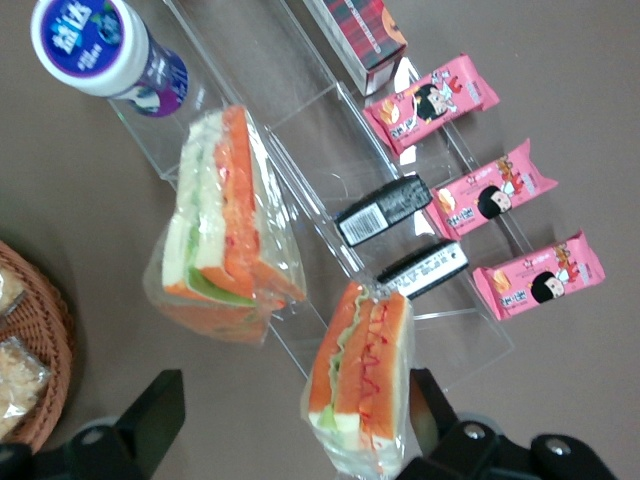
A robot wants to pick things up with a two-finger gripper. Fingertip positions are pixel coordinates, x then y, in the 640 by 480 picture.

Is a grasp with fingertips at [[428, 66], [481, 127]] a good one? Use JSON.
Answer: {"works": true}

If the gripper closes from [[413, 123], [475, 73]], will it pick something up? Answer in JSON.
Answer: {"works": false, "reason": "finger_hits_object"}

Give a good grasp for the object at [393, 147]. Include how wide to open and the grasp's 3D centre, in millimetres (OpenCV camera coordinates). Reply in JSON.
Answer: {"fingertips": [[431, 62], [433, 150]], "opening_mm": 87, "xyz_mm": [108, -134, 384]}

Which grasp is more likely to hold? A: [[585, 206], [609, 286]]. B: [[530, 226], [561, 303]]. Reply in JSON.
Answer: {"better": "B", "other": "slips"}

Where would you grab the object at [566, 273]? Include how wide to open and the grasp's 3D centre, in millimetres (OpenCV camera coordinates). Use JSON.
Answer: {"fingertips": [[515, 236], [558, 300]], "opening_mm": 82, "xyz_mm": [219, 29, 394]}

